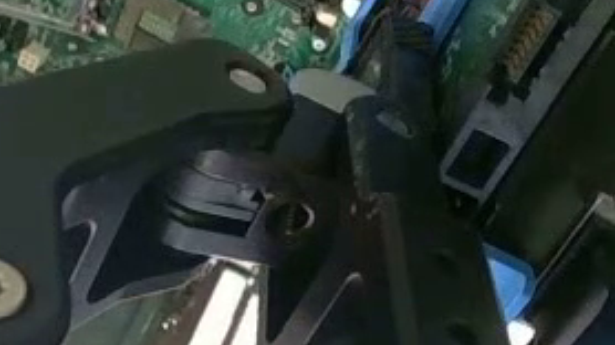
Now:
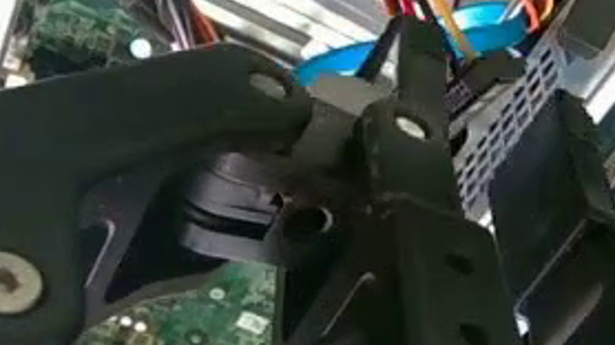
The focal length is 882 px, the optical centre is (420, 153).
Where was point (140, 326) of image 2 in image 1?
hidden
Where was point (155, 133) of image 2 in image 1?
on the gripper
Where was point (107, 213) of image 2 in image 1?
on the gripper
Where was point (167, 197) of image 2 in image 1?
on the gripper
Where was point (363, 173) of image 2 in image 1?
on the gripper
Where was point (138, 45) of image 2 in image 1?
out of view
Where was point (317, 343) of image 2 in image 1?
on the gripper
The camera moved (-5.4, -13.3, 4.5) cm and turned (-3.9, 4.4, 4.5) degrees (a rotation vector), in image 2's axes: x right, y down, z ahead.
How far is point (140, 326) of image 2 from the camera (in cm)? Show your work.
Same point in image 1: hidden, so can't triangulate
Depth ≈ 41.7 cm
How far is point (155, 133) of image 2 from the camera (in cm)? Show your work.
Same point in image 1: it moves with the camera, so can't triangulate
Depth ≈ 9.3 cm
